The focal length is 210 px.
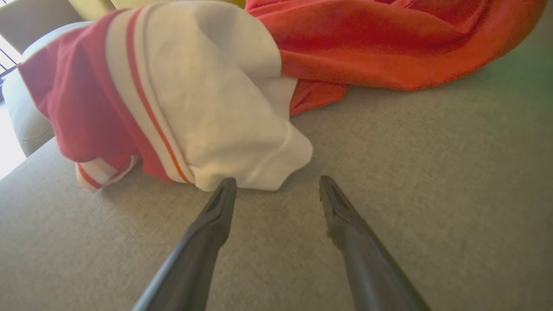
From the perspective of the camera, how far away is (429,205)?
4.49 inches

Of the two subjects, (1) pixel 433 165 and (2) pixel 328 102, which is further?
(2) pixel 328 102

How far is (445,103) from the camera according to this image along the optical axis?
0.507 ft

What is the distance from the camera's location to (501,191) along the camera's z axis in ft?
0.379

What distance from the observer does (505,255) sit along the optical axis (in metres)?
0.097

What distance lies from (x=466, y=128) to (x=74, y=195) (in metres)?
0.301

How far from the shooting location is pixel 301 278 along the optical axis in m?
0.100

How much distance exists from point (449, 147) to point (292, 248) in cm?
11.9

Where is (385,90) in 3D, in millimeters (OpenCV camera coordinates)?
(90, -47, 170)

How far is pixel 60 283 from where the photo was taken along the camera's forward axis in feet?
0.385

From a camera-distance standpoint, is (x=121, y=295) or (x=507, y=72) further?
(x=507, y=72)

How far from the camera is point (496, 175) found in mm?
121

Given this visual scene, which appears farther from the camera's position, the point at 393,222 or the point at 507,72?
the point at 507,72

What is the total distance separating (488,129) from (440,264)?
0.106 meters

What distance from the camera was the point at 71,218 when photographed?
0.148 meters

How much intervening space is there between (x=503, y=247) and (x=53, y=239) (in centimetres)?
27.6

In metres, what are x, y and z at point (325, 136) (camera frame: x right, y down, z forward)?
(0.036, -0.009, 0.149)
